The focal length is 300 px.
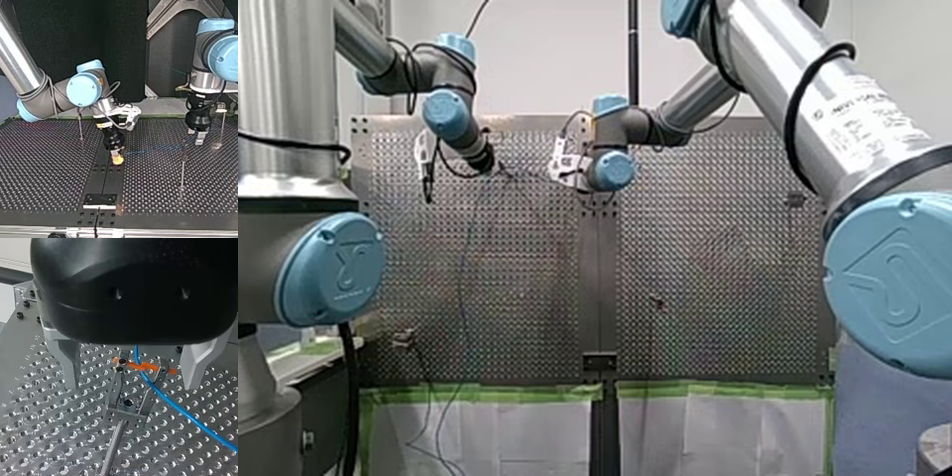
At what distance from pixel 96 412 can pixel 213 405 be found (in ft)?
0.503

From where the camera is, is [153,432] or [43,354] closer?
[153,432]

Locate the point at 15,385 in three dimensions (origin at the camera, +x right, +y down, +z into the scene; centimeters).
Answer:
(-12.4, 3.4, 35.7)

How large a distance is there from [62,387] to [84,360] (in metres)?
0.057

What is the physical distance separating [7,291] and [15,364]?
1459 millimetres

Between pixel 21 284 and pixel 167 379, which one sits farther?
pixel 21 284

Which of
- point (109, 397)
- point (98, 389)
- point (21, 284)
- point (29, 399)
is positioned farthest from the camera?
point (21, 284)

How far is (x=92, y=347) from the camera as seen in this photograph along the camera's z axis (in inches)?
16.78

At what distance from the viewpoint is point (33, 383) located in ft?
1.200

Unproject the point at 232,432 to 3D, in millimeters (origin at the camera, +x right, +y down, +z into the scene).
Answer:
(136, 91, 363)

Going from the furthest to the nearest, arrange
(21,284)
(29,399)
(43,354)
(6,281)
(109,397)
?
(6,281) > (21,284) > (43,354) > (29,399) > (109,397)

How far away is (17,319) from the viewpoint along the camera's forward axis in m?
0.440

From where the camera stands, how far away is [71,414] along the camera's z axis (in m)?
0.342

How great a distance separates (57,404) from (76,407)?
0.023 metres

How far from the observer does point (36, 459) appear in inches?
11.73

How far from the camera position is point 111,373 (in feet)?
1.304

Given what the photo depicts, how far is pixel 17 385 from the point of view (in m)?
0.358

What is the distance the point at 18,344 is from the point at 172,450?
24.0 cm

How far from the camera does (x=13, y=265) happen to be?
5.769 feet

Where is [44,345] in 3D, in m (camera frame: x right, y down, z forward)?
(-0.103, -0.016, 0.413)

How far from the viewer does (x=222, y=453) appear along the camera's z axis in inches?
13.41

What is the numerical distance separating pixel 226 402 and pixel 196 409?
0.154ft
